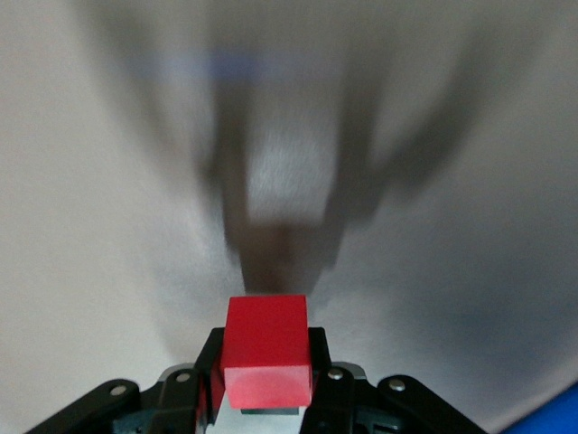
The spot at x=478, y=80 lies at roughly 4.5 inches from the camera.
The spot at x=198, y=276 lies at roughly 7.1 inches from the camera.
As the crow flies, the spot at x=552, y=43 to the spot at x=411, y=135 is 1.9 inches.
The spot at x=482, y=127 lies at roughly 4.9 inches from the camera.
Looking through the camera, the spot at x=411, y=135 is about 5.0 inches away.
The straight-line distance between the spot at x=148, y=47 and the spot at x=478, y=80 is 4.2 inches.
